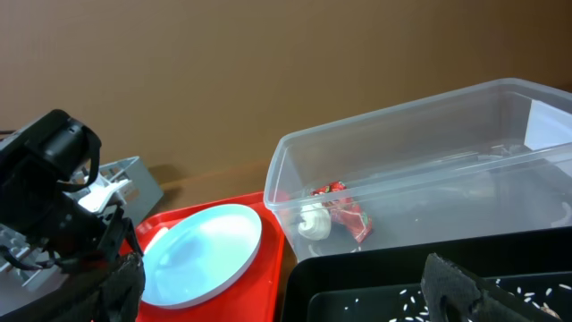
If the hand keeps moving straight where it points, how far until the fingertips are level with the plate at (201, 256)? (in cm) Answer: 24.5
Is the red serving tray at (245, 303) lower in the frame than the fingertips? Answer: yes
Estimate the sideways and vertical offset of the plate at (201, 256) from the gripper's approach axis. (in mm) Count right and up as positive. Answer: (-118, -224)
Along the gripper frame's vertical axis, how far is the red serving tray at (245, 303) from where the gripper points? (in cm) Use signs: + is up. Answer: -20.2
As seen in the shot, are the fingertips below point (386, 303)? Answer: no
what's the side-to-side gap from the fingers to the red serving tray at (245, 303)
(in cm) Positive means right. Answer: -4.2
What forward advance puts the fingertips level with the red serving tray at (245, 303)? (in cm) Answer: 14.9
